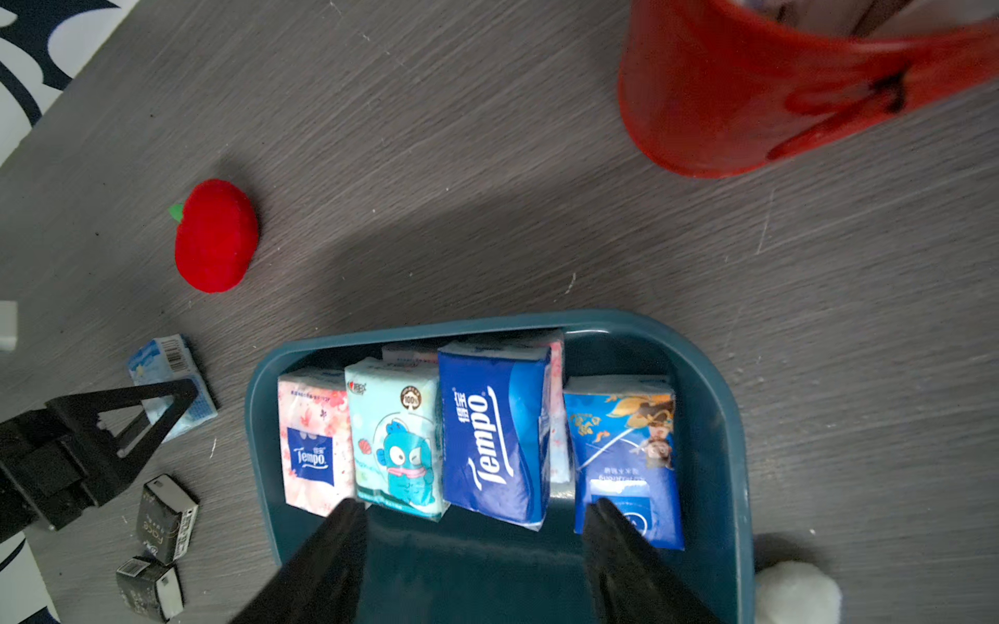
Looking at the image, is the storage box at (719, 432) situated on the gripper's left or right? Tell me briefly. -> From what I can see, right.
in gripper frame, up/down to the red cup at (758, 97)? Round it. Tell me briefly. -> It's 4 inches up.
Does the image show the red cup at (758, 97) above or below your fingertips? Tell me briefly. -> In the image, the red cup at (758, 97) is above the fingertips.
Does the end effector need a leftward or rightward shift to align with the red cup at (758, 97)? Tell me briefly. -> Right, that's it.
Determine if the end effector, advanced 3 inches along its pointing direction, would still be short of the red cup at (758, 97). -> nope
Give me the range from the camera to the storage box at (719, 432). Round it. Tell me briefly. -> 5 inches, roughly.
